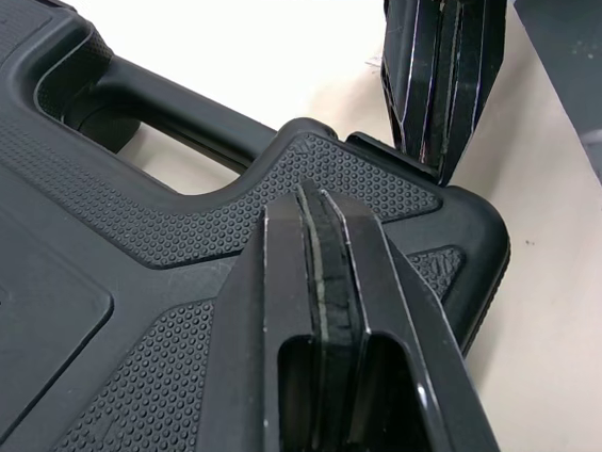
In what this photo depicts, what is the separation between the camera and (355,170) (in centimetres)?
10.9

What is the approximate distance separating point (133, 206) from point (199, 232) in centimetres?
2.1

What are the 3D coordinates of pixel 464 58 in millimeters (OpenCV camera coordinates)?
(46, -47, 118)

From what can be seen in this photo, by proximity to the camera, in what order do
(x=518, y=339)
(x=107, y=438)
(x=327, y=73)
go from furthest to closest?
(x=327, y=73) → (x=518, y=339) → (x=107, y=438)

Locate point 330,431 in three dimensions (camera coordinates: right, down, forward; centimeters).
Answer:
(0.4, 3.1, 6.3)

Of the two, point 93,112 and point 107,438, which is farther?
point 93,112

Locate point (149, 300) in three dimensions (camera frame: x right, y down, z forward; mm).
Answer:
(-35, 17, 97)

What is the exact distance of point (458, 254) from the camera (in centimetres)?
9.5

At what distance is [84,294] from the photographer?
99 mm

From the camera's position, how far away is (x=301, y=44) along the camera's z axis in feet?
0.683

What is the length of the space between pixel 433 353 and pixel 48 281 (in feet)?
0.301

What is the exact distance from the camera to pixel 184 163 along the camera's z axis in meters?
0.161

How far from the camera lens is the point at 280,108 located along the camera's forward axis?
7.40 inches

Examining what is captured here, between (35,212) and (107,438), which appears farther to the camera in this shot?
(35,212)

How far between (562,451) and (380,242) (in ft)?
0.325

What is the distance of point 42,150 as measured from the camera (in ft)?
0.401

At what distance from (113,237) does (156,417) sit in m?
0.046

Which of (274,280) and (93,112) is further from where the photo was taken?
(93,112)

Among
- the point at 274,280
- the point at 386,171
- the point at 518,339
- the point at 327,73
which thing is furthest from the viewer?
the point at 327,73

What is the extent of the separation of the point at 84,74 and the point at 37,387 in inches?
4.71

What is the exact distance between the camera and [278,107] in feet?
0.617

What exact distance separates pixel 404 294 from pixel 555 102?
6.44 inches

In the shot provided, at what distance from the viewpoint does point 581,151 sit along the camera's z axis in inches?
6.60
